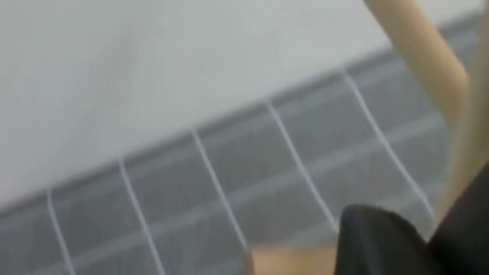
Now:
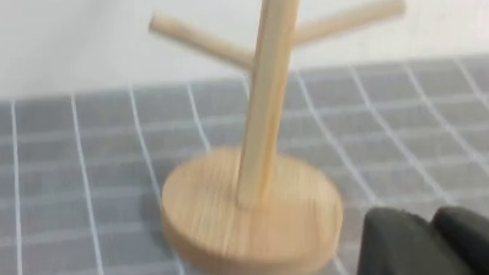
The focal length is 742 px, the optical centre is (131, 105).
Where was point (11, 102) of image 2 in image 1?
[46, 194]
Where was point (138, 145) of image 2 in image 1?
[232, 232]
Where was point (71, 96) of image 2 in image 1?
[120, 164]
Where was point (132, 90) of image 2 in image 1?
[196, 133]
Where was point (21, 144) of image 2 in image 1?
[80, 271]
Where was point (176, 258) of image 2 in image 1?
out of view
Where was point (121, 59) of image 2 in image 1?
[172, 102]
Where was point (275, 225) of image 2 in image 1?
out of view
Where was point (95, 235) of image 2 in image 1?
out of view
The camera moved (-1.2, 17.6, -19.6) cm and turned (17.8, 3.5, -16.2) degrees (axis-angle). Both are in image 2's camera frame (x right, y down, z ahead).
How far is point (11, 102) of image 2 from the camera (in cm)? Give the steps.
Match in image 1: (46, 194)
Lens distortion: small
With the camera's turn undone = (46, 194) rotated by (-17.8, -3.5, 16.2) degrees = (-68, 406)
Disparity in y = 406 - 102 = 304 px
Pixels from centre = 406 - 105 = 301 px
Depth = (focal length * move down - pixels from centre * move ahead) / disparity = (742 * 17.6 - 301 * (-19.6)) / 304 = (13059.2 - (-5899.6)) / 304 = 18958.8 / 304 = 62.4 cm
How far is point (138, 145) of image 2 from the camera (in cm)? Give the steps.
Match in image 1: (232, 232)
Lens distortion: small
With the camera's turn undone = (232, 232) rotated by (-17.8, -3.5, 16.2) degrees = (117, 507)
Disparity in y = 507 - 145 = 362 px
Pixels from centre = 507 - 105 = 402 px
Depth = (focal length * move down - pixels from centre * move ahead) / disparity = (742 * 17.6 - 402 * (-19.6)) / 362 = (13059.2 - (-7879.2)) / 362 = 20938.4 / 362 = 57.8 cm
